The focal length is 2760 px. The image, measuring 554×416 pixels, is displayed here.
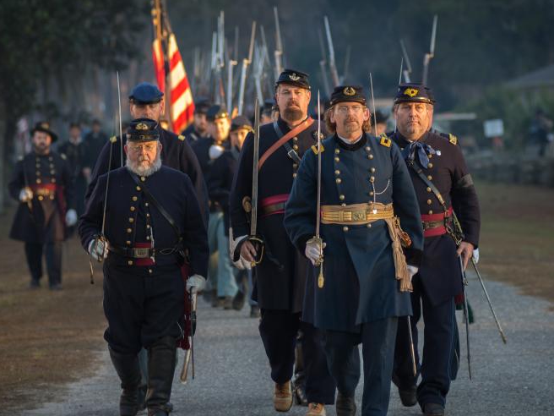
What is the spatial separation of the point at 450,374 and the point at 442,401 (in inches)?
19.9

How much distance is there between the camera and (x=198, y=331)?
930 inches

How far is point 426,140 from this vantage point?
16.6 meters

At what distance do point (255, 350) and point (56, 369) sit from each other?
184cm

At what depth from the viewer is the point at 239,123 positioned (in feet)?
86.5

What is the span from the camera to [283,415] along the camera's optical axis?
16078 millimetres

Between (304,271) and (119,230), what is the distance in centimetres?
138

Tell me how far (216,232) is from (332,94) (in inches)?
508

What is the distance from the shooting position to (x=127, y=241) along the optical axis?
15159 mm

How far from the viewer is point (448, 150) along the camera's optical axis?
54.8ft

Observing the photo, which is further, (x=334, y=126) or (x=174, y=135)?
(x=174, y=135)

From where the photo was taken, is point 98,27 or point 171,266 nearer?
point 171,266

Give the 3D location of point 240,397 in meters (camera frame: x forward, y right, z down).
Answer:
(17.31, -0.23, 1.19)

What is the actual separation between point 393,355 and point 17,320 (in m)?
11.9

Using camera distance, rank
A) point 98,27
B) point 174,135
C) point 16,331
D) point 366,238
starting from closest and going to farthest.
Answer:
point 366,238, point 174,135, point 16,331, point 98,27

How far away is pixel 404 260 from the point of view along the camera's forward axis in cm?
1436

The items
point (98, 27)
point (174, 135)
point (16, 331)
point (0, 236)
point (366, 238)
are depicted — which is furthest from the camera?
point (98, 27)

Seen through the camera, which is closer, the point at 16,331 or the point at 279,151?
the point at 279,151

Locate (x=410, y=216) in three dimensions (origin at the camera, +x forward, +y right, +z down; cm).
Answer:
(1467, 71, 5)

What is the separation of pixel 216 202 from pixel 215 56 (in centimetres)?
1318

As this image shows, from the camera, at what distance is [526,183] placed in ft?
254

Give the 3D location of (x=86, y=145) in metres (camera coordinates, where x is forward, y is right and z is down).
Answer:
(45.76, -3.16, -1.03)

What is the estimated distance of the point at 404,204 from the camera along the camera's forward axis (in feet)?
48.2
